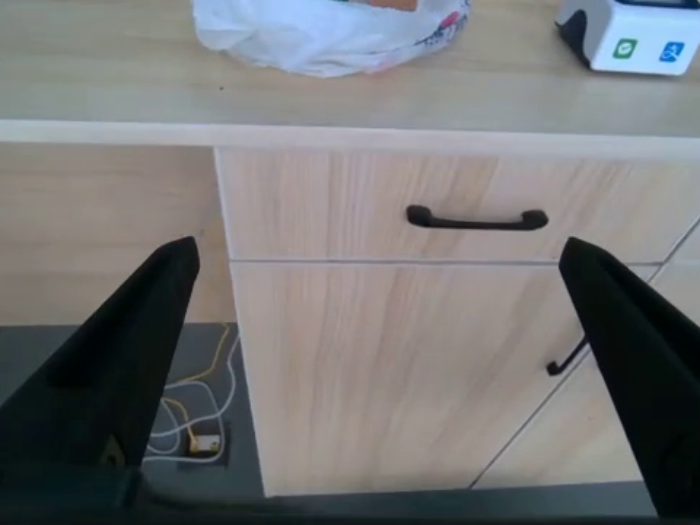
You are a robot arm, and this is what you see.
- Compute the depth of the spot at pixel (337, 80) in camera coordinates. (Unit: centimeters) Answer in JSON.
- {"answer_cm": 41.4}
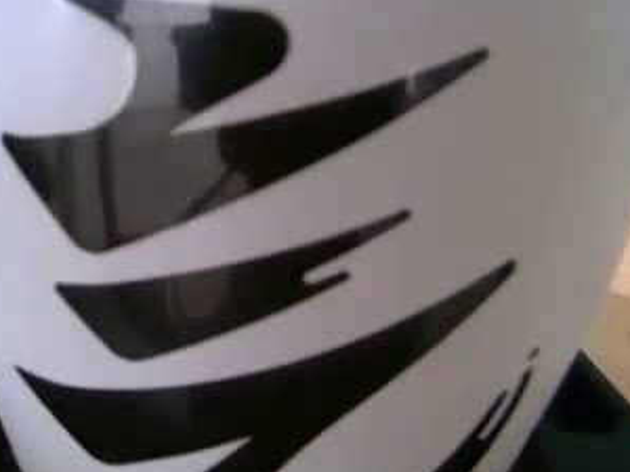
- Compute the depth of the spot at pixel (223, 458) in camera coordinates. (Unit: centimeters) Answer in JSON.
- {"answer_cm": 6.3}
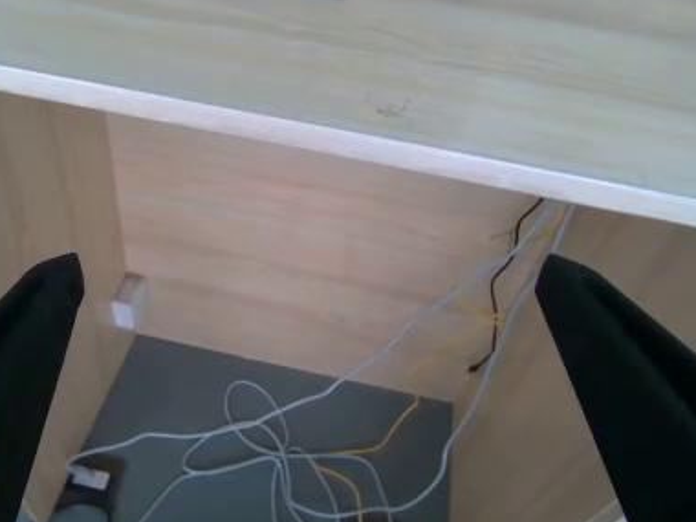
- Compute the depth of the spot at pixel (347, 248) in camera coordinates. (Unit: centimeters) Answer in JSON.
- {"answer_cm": 106.2}
